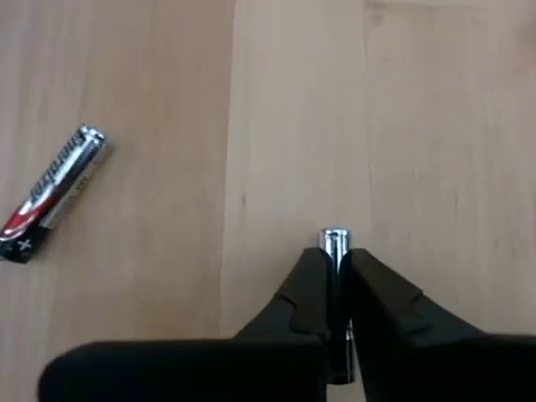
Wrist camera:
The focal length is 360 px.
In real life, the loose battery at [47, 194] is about 1.6 in long.
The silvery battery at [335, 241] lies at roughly 3.9 in from the camera.
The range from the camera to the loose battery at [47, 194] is 3.8 in.
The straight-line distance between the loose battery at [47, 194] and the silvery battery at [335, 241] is 3.1 in.
